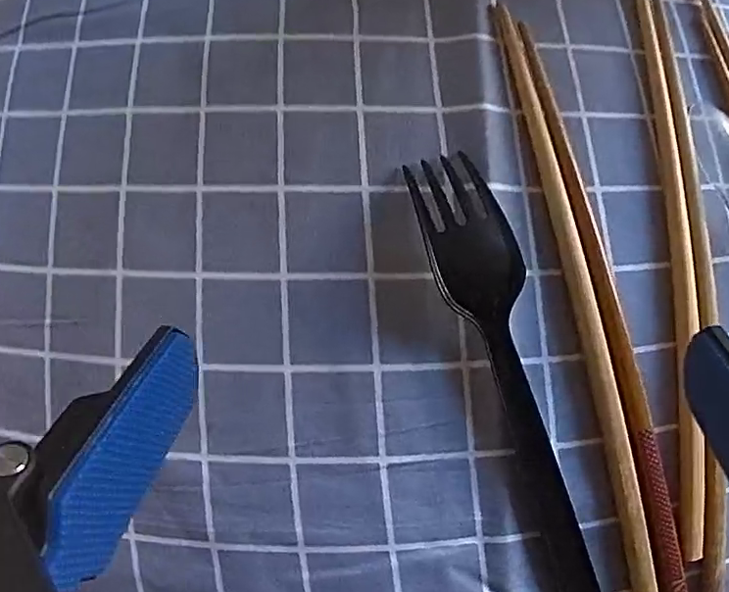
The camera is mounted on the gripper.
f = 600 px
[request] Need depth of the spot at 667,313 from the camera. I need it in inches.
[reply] ~7.2 in
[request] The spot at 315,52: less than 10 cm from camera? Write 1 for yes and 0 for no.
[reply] 0
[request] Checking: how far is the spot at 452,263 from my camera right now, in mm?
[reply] ~175 mm
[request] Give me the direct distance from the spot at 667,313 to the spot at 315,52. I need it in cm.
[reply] ~14.8 cm
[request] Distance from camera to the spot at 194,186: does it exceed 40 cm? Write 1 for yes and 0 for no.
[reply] 0
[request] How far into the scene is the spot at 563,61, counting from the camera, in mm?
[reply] ~195 mm
